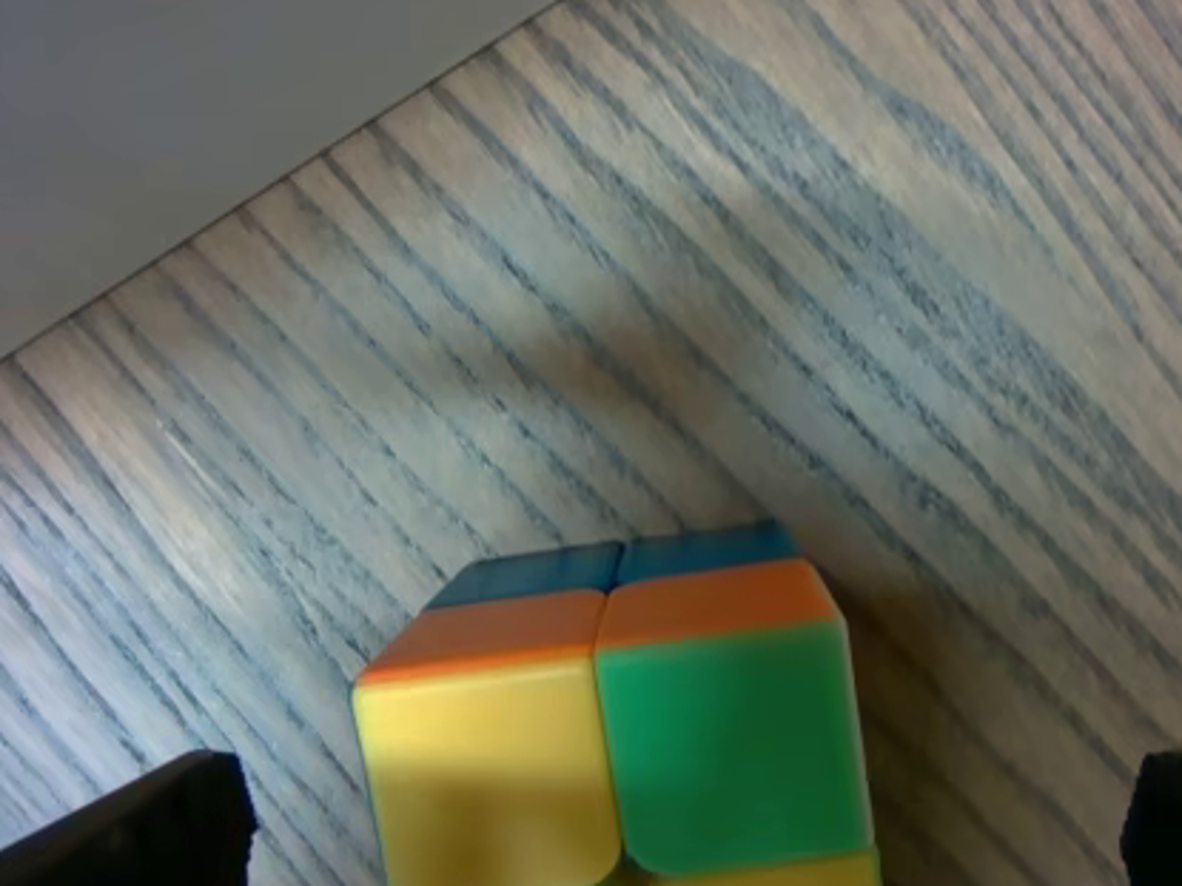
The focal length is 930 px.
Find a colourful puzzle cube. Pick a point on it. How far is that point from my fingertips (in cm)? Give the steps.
Where the fingertips would meet: at (673, 808), depth ~ 9.5 cm
Colourful puzzle cube: at (605, 702), depth ~ 8.9 cm
Forward = object depth - fingertip depth = 8.9 - 9.5 = -0.6 cm
Right of the fingertips ~ -0.7 cm
Down from the fingertips ~ -1.2 cm
Straight-line distance = sqrt(forward**2 + right**2 + down**2) = sqrt((-0.6)**2 + (-0.7)**2 + (-1.2)**2) = 1.5 cm
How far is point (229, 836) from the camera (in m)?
0.09
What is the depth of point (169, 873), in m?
0.08
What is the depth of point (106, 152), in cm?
13.2
